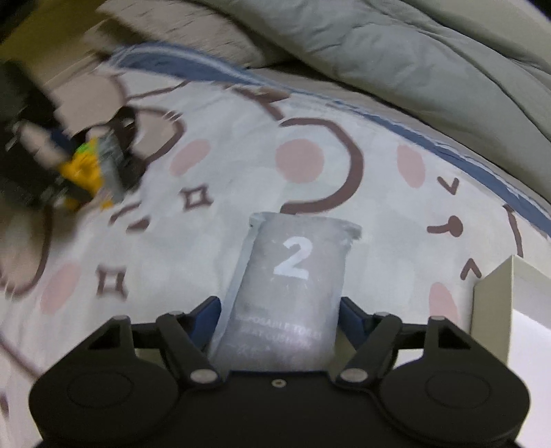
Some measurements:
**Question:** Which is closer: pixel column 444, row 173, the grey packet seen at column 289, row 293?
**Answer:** I'd say the grey packet seen at column 289, row 293.

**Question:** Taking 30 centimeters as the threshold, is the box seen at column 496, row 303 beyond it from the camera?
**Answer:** No

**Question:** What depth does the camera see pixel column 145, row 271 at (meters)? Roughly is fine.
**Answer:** Estimated at 0.17 meters.

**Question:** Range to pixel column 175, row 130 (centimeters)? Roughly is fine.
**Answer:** Its depth is about 25 centimeters.

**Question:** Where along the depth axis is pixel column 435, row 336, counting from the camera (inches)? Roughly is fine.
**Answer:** 3 inches or so.

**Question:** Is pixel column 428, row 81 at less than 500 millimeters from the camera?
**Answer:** Yes

